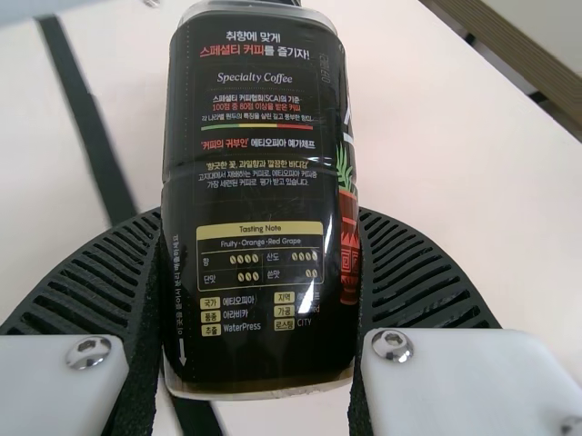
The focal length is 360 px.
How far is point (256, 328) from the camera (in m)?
0.084
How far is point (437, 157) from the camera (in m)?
0.246
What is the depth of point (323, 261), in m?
0.090
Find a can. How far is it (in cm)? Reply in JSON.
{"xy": [259, 242], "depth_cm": 8.7}
